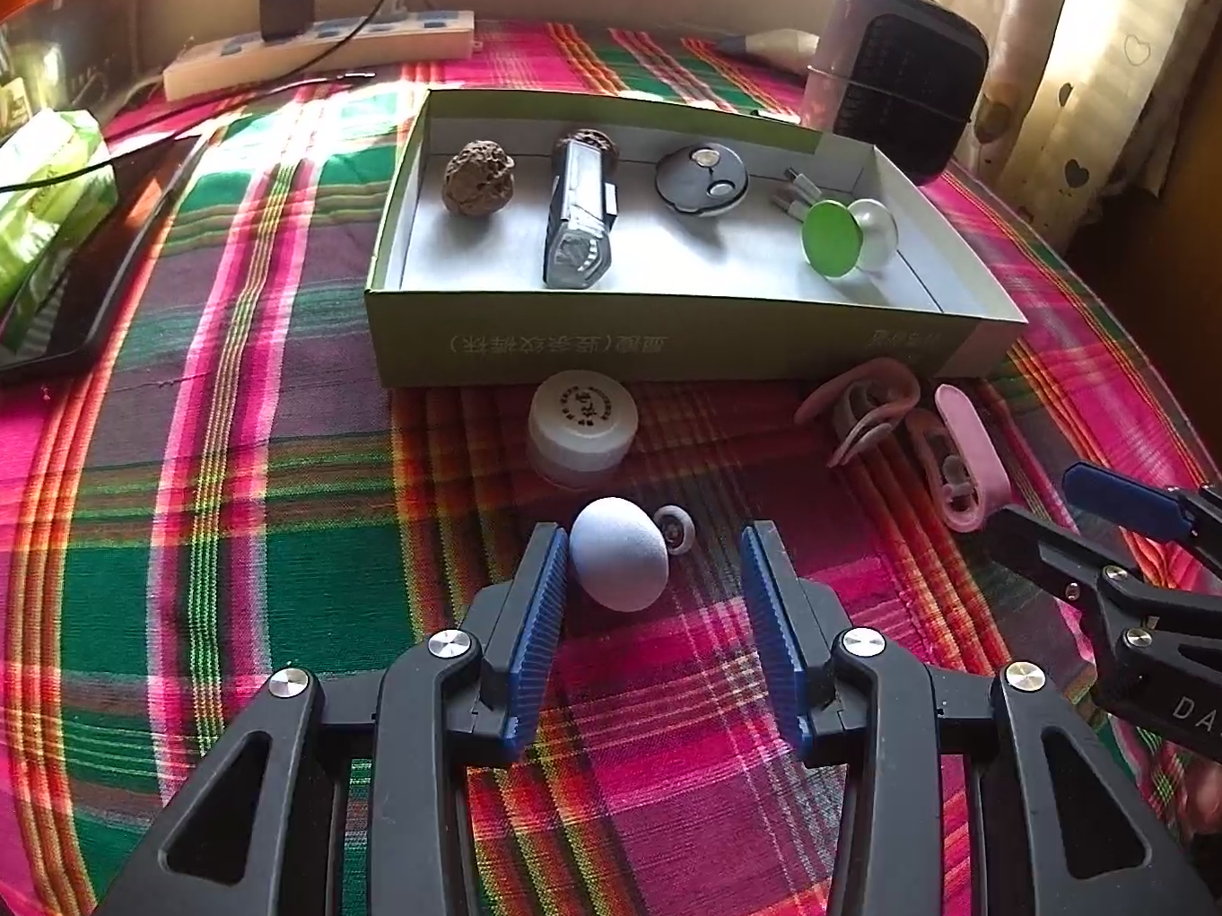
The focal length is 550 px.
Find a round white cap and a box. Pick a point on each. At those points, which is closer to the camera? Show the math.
Round white cap: pixel (581, 412), depth ≈ 13.4 cm
Box: pixel (482, 270), depth ≈ 18.4 cm
Comparison: 13.4 < 18.4
Answer: round white cap
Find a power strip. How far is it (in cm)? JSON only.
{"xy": [432, 35], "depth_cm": 30.9}
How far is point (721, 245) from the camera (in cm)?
22.7
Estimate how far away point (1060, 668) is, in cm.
13.2
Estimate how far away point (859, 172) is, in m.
0.29
